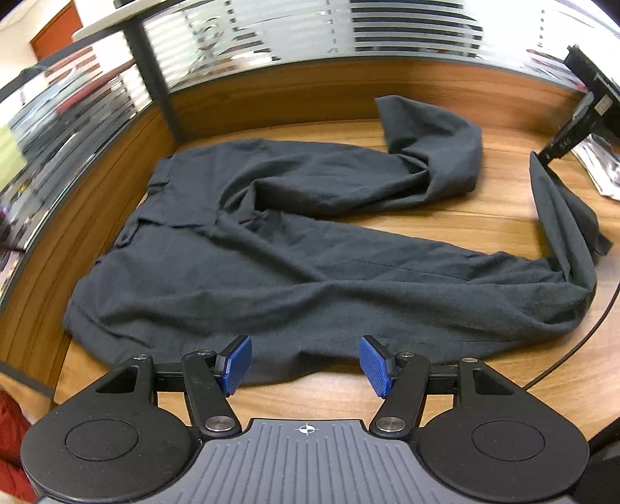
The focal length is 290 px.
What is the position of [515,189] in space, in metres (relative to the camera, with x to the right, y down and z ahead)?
(0.317, -0.115, 0.353)

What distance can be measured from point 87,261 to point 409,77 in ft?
2.056

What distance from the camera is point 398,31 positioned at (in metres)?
0.370

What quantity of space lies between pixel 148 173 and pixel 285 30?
0.370 m

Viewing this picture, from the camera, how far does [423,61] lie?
403 mm

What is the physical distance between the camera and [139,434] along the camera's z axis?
0.159 feet

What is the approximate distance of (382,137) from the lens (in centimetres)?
46.8

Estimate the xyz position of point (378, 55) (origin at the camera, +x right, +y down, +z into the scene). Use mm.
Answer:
(126, -372, 412)

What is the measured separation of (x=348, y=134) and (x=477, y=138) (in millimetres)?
230

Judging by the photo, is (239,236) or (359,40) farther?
(359,40)

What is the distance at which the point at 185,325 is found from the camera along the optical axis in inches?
10.53

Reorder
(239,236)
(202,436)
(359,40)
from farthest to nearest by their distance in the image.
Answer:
(359,40) > (239,236) > (202,436)

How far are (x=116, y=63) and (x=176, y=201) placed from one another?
0.330m

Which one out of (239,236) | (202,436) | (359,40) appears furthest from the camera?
(359,40)

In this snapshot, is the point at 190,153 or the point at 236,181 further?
the point at 190,153

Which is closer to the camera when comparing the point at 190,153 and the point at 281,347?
the point at 281,347

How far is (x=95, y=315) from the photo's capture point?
0.905 feet

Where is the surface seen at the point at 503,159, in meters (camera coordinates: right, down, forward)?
(0.336, -0.180, 0.398)

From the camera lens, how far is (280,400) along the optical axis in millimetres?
232

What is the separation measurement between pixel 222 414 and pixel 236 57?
0.580 metres

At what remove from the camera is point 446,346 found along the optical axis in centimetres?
23.0

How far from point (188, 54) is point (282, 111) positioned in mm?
234

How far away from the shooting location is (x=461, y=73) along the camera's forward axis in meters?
0.405
